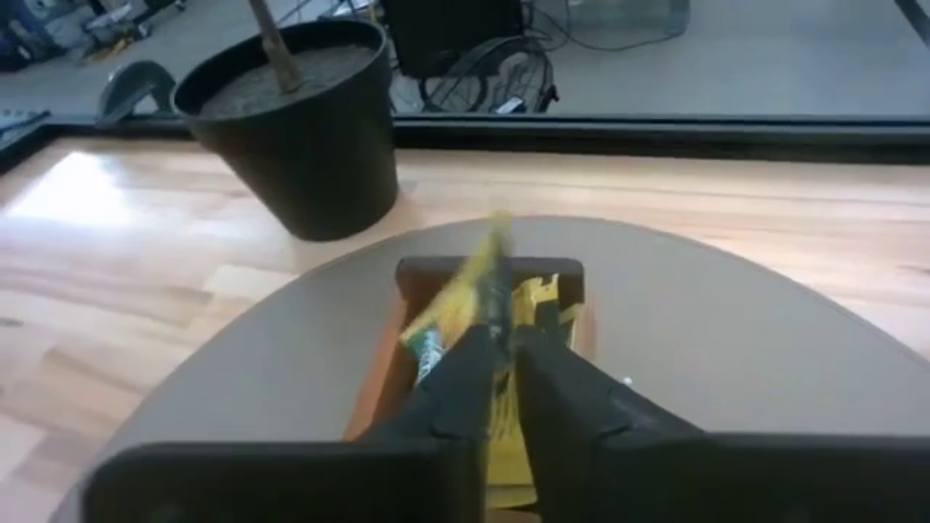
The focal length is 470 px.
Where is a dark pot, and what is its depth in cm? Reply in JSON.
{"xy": [298, 124], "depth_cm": 22.5}
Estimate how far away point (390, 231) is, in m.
0.300
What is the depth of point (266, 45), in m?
0.243
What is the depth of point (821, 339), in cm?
20.1
